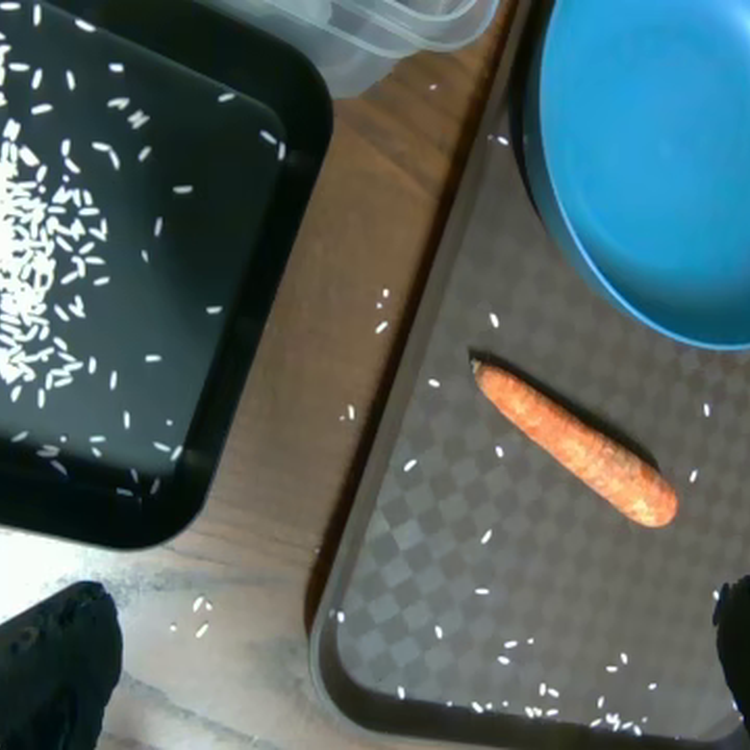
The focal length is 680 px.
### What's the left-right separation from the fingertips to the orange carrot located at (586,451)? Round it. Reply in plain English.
Laterally, the orange carrot located at (586,451) lies away from the gripper tips by 8 centimeters to the right.

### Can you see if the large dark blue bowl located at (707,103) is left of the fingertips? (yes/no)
No

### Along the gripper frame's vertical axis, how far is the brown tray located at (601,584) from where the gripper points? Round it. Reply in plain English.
The TCP, moving up or down in the gripper's own frame to center on the brown tray located at (601,584), needs to go 18 centimeters down.

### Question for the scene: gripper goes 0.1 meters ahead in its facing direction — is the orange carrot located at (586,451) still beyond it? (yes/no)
Yes

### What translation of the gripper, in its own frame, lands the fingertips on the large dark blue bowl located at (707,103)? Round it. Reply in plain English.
Using the gripper's own axes, the move from the fingertips to the large dark blue bowl located at (707,103) is 15 centimeters to the right, 5 centimeters up and 30 centimeters forward.

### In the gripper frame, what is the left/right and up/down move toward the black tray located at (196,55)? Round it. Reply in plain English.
To line the gripper up with the black tray located at (196,55) in its own frame, it should move 8 centimeters to the left and 7 centimeters up.

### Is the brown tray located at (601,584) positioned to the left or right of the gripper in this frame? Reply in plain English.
The brown tray located at (601,584) is positioned to the gripper's right.

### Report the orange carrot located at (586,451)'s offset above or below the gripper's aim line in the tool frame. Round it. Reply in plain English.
The up/down offset of the orange carrot located at (586,451) from the tool axis, in the gripper's frame, is 10 centimeters down.

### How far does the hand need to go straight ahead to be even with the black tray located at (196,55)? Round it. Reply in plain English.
The approach-axis offset between the TCP and the black tray located at (196,55) is 21 centimeters.

